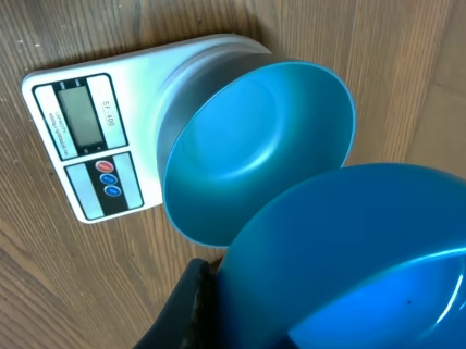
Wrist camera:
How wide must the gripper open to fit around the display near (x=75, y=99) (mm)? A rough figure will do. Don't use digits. twenty millimetres
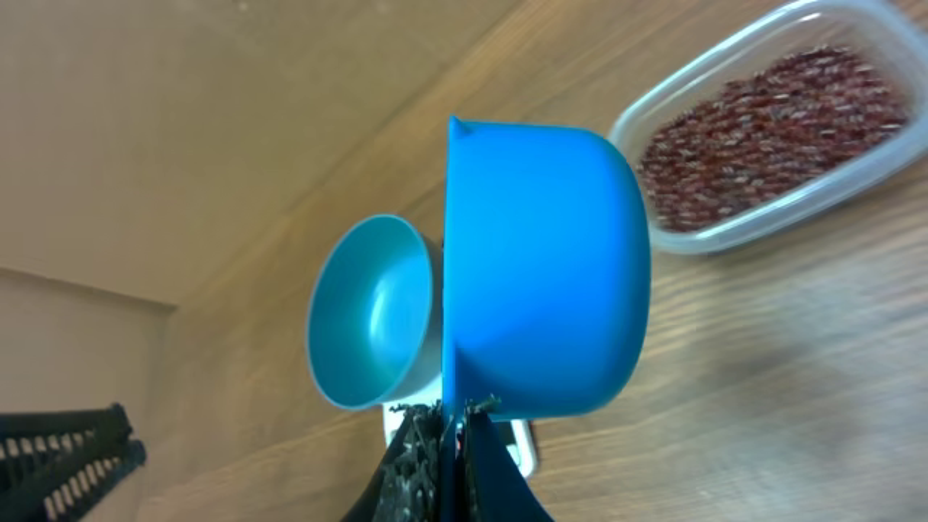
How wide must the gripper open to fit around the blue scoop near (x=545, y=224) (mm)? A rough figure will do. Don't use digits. forty-three millimetres
